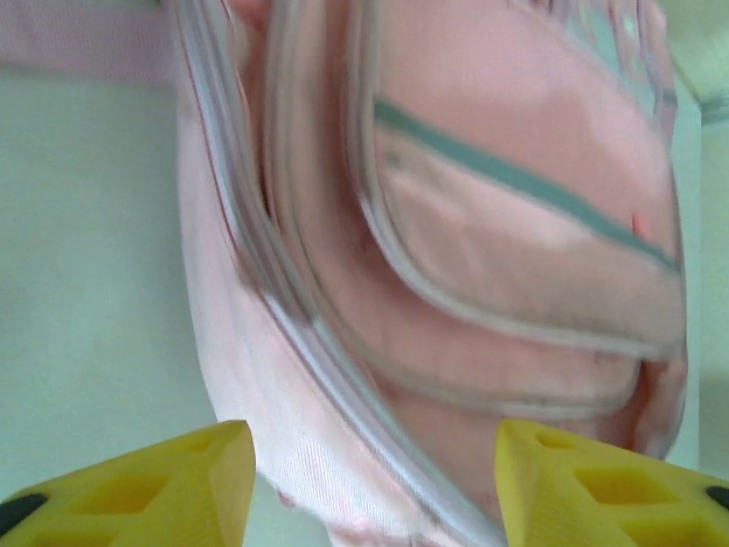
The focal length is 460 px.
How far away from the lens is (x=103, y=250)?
0.156 meters

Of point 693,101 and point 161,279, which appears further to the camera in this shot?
point 693,101

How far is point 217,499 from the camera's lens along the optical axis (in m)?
0.075

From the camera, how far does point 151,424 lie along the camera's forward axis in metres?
0.163

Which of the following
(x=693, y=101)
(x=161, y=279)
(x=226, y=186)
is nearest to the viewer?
(x=226, y=186)

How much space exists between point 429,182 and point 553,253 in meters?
0.072

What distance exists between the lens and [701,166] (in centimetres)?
66.8

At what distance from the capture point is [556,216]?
0.195m

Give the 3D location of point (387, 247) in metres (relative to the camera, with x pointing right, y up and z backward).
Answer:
(0.007, 0.008, -0.140)

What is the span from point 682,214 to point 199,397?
635 millimetres

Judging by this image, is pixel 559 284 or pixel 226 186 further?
pixel 559 284

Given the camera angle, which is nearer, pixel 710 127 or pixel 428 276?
pixel 428 276

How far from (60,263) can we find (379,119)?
11.2 centimetres

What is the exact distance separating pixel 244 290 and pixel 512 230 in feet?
0.350

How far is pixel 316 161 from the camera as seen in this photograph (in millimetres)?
135

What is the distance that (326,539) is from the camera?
0.684 feet

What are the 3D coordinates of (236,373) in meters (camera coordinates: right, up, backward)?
(-0.038, -0.030, -0.138)

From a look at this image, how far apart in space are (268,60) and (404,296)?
0.269 feet

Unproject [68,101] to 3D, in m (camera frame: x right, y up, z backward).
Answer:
(-0.098, 0.057, -0.150)

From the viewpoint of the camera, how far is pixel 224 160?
0.381 feet

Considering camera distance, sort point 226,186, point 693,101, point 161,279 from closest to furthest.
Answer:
point 226,186 → point 161,279 → point 693,101

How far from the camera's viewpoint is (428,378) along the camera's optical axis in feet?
0.498
